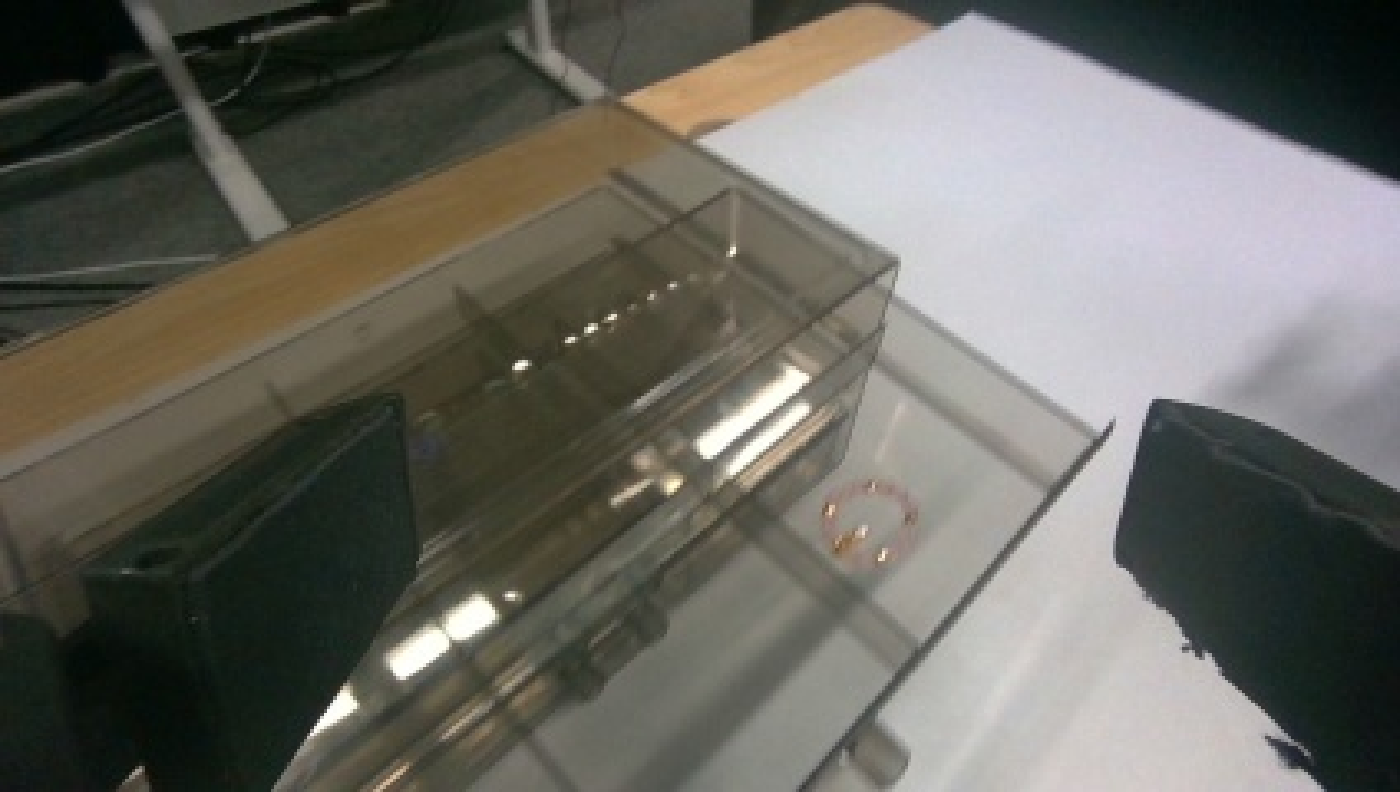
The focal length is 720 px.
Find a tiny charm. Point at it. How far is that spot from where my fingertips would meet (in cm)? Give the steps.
Where the fingertips would meet: at (760, 444), depth: about 11.4 cm
Tiny charm: at (873, 542), depth: about 26.5 cm
Ahead = object depth - fingertip depth = 26.5 - 11.4 = 15.1 cm
Right of the fingertips: about 5.5 cm
Down from the fingertips: about 4.7 cm
Distance = sqrt(ahead^2 + right^2 + down^2) = sqrt(15.1^2 + 5.5^2 + 4.7^2) = 16.7 cm
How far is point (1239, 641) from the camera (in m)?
0.071
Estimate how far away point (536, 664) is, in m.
0.185
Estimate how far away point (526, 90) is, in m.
1.654
